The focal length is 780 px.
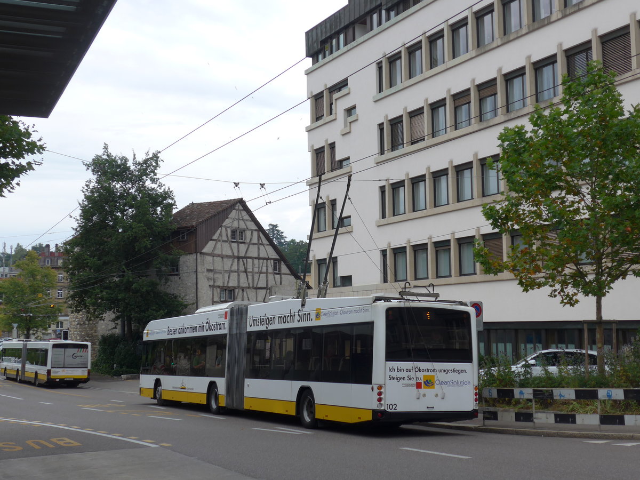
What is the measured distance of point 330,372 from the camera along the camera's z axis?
1686 centimetres

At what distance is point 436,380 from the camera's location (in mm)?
15836

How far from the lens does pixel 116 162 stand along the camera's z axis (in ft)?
178

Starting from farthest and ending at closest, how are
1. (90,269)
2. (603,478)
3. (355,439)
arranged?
(90,269) > (355,439) > (603,478)

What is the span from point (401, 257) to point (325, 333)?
18.6 m

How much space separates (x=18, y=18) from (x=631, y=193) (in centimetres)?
1402

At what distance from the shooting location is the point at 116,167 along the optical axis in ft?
178

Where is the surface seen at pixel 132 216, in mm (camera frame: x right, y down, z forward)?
(-12973, -1638, 53656)

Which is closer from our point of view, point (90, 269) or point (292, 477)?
point (292, 477)

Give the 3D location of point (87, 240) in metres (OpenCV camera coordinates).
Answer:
(-16.06, 0.02, 53.78)

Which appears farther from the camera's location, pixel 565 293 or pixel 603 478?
pixel 565 293

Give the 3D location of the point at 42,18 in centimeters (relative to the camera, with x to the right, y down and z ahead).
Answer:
(-281, -225, 788)

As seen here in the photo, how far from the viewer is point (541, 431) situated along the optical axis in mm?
15258

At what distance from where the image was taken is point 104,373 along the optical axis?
5441cm

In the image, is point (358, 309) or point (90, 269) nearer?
point (358, 309)

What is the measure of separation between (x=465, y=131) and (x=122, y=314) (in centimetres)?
3006

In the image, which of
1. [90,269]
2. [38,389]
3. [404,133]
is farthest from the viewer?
[90,269]

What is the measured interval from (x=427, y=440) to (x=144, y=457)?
5.44 m

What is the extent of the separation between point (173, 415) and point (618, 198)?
13.4m

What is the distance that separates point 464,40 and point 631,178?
16.5 m

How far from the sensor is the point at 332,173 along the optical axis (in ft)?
131

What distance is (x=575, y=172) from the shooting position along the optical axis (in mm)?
18062

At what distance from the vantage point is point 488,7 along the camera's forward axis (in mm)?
30781
